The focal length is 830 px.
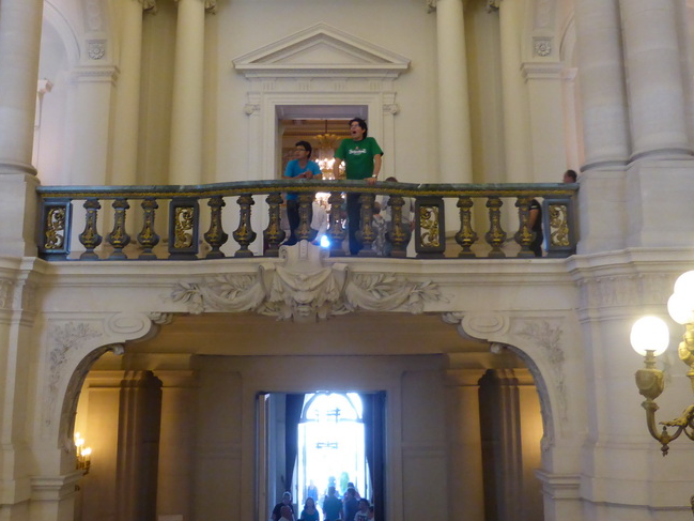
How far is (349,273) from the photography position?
7.62 meters

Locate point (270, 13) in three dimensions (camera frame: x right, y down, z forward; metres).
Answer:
(-1.28, -4.10, 13.55)

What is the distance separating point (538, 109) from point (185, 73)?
5.43 m

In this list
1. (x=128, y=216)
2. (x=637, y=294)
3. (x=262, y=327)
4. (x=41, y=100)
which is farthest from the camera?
(x=41, y=100)

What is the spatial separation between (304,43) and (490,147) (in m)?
3.47

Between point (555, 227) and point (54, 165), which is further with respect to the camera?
point (54, 165)

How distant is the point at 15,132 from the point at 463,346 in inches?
228

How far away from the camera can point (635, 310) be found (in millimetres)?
7286

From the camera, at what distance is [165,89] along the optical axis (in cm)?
1331

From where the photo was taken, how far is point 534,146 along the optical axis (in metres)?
12.3

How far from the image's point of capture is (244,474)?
41.4ft

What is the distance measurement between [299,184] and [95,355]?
2.60m

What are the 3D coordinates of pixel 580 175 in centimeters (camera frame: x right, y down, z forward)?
(230, -84, 813)

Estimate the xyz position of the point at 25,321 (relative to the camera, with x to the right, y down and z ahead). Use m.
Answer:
(-2.97, 0.56, 7.66)

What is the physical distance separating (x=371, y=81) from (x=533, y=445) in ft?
20.2

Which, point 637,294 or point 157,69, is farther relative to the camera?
point 157,69

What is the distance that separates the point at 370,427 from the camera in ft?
52.3

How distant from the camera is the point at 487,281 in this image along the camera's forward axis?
311 inches

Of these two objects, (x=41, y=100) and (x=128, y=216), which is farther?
(x=41, y=100)

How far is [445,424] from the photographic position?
40.8ft

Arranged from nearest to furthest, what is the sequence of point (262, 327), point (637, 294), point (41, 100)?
point (637, 294) → point (262, 327) → point (41, 100)

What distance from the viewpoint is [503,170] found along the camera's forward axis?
42.8 ft

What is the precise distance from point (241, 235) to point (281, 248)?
52 cm
